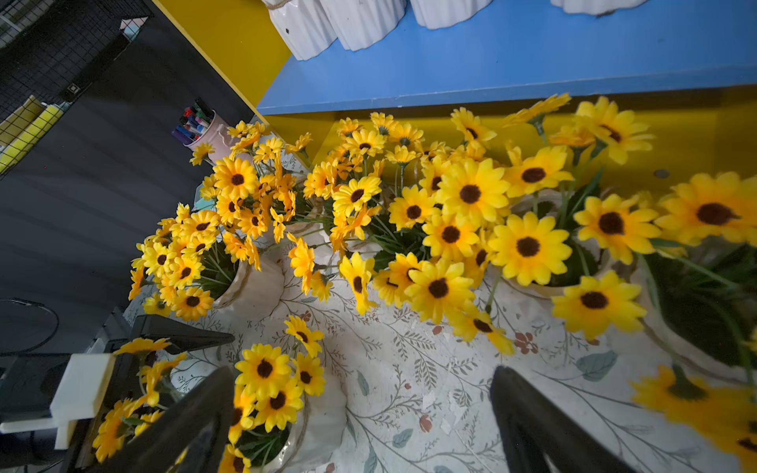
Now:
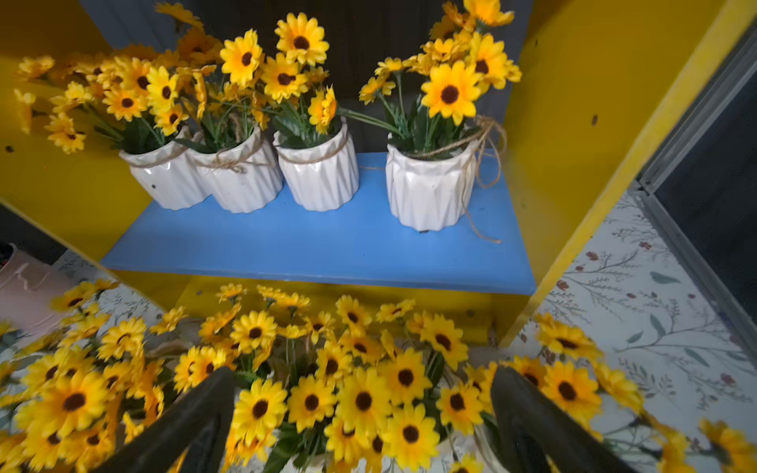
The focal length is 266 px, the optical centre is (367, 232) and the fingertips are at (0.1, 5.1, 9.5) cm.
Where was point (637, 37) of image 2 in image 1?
out of view
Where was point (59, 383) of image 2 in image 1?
[227, 162]
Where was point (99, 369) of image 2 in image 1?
[252, 165]
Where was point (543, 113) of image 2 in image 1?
out of view
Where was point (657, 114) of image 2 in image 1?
out of view
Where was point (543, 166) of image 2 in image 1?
out of view
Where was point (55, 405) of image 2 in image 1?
[227, 178]
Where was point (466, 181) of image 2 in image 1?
out of view
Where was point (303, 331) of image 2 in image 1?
[413, 153]
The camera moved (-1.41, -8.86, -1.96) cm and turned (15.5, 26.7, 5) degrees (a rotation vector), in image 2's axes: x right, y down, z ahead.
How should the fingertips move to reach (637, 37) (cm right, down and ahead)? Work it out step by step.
Same point in image 1: out of view, so can't triangulate
Depth ≈ 12.8 cm
Right of the camera ≈ 13.1 cm
Down from the camera ≈ -8.7 cm
Offset = (right, down, depth) − fingertips = (13.1, -8.7, 12.8) − (0.1, 5.1, 9.5) = (13.0, -13.8, 3.3) cm
Would the fingertips close on that exact spot? no
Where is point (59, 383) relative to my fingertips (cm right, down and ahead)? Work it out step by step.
Same point in image 1: (227, 162)
Lens distortion: small, but non-square pixels can throw off triangulation
Depth ≈ 19.4 cm
Right of the camera ≈ -22.5 cm
Down from the camera ≈ 10.4 cm
Offset = (right, down, depth) − fingertips = (-22.5, 10.4, 19.4) − (0.1, 5.1, 9.5) = (-22.6, 5.3, 9.9) cm
Would the fingertips close on that exact spot? no
